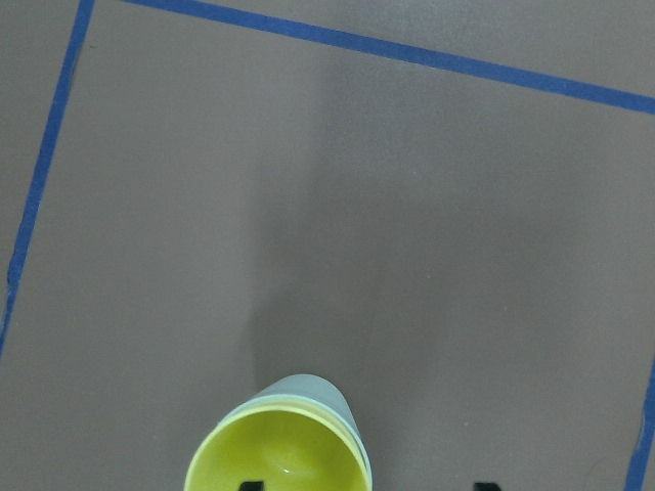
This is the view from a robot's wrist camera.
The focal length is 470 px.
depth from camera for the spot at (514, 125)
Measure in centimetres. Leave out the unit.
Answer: 29.2
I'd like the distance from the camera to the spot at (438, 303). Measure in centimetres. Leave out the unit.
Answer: 29.1
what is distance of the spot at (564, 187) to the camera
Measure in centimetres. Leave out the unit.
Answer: 29.0
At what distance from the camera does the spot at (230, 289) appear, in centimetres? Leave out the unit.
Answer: 29.8
